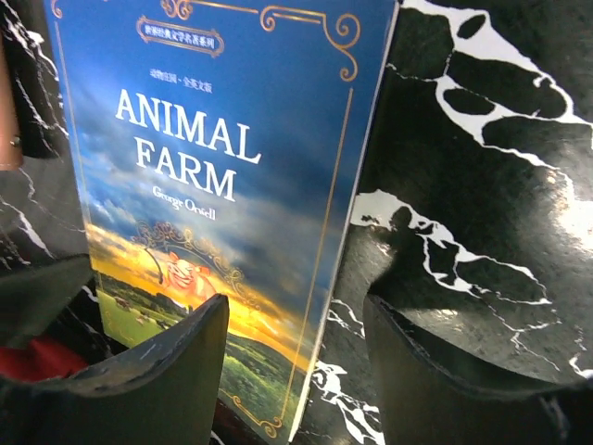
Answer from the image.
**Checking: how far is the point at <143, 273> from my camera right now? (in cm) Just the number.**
20.8

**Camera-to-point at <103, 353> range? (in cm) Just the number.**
29.9

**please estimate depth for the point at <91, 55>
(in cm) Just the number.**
15.4

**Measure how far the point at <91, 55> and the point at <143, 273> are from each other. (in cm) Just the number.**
11.5

